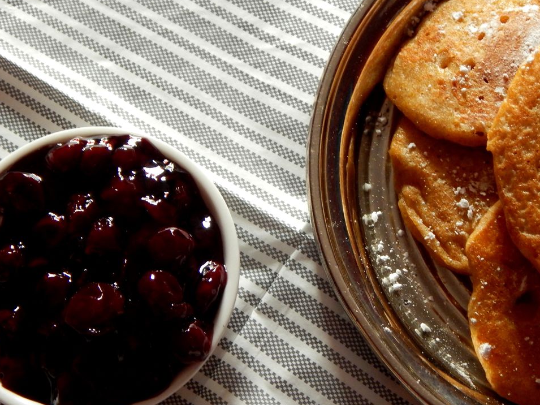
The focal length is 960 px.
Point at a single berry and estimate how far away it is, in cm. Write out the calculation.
Location: (94, 309)
Edges: (67, 323), (121, 294)
Span in pixels = √((121 - 67)² + (323 - 294)²) = 61 px
Actual span ≈ 1.9 cm
Depth = focal length · actual span / span in pixels = 960 · 1.9 / 61 = 29.9 cm
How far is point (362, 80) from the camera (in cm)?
33.5
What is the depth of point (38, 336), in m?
0.309
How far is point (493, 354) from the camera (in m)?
0.322
